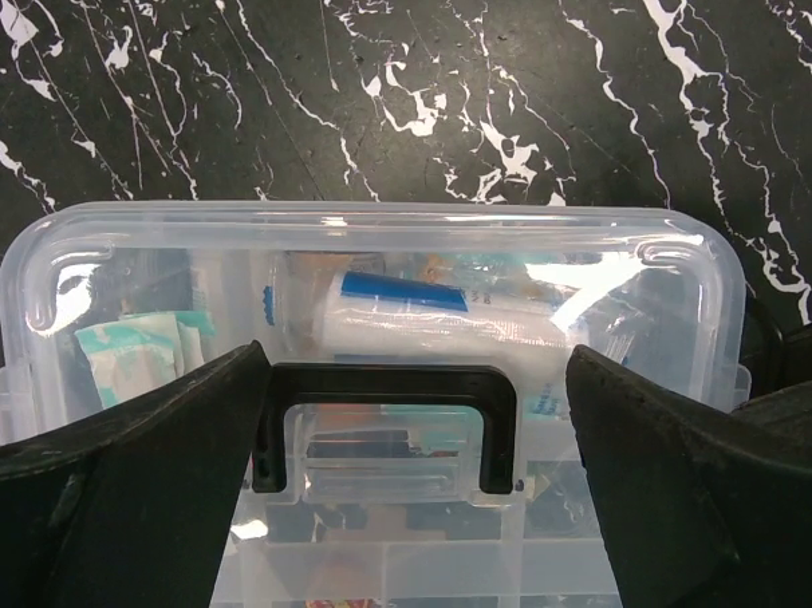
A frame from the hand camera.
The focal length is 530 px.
- Must the medicine kit seen at x=123, y=296 travel right to line up horizontally with the gripper, which stays where it is?
= yes
- State whether the fingertips appear to the right or left of the dark handle seen at x=480, y=387 in the image.
= left
